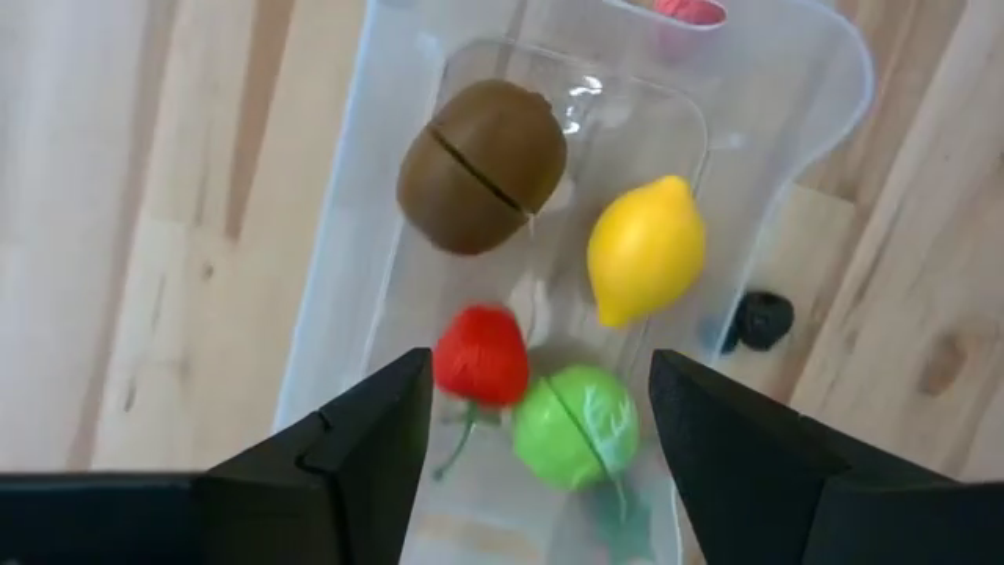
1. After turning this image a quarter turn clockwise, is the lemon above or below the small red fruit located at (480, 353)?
below
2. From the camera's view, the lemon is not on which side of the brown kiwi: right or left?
left
